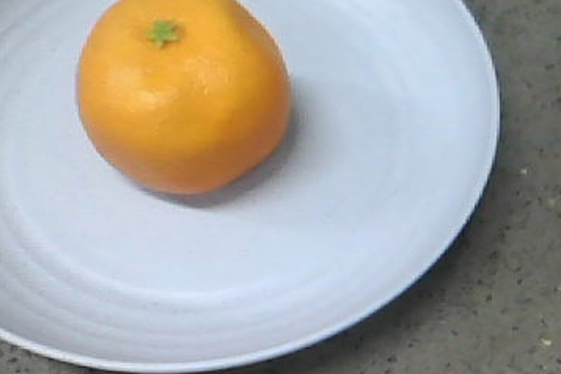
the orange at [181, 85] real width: 7.2 centimeters
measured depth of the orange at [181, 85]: 25.2 centimeters
